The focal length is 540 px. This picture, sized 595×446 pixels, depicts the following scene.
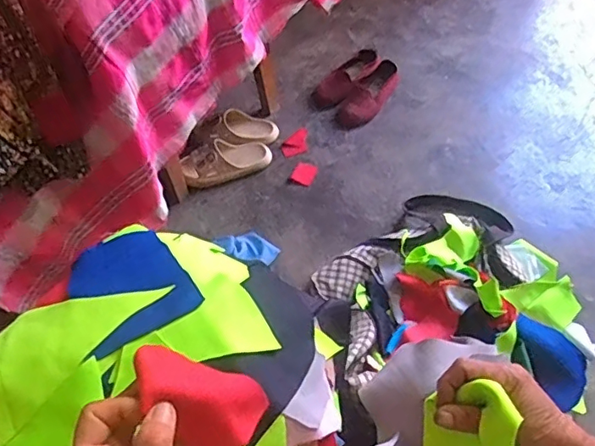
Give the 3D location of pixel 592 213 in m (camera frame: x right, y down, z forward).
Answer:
(0.638, -0.021, 1.167)

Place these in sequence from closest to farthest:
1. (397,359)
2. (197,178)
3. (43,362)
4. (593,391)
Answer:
(43,362)
(397,359)
(593,391)
(197,178)

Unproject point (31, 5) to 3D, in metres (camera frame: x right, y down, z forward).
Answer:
(-0.355, -0.290, 0.720)

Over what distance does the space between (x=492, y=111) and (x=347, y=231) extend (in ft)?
1.757

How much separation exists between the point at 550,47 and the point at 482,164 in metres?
0.500

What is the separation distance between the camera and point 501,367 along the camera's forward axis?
44.9cm

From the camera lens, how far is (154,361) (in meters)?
0.356

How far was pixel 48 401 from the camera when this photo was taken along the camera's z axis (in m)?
0.465

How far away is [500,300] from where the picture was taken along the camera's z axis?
0.900 m

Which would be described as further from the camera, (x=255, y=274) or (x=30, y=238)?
(x=30, y=238)

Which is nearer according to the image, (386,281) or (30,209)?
(30,209)

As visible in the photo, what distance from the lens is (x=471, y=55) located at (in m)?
1.506

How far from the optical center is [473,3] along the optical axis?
165.6 cm

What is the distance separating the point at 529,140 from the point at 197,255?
1.028m

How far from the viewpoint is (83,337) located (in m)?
0.486

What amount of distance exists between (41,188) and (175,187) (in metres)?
0.380

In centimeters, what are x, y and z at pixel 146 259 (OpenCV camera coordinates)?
(-15.9, 3.8, 56.7)

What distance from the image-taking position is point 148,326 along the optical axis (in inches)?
19.53

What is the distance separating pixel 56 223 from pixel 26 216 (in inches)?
2.13

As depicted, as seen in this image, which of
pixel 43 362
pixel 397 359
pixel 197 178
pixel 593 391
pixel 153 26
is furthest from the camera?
pixel 197 178

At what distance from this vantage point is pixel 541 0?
5.511ft

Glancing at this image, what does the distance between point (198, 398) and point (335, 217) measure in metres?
0.872

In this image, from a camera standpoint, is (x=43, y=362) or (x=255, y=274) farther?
(x=255, y=274)
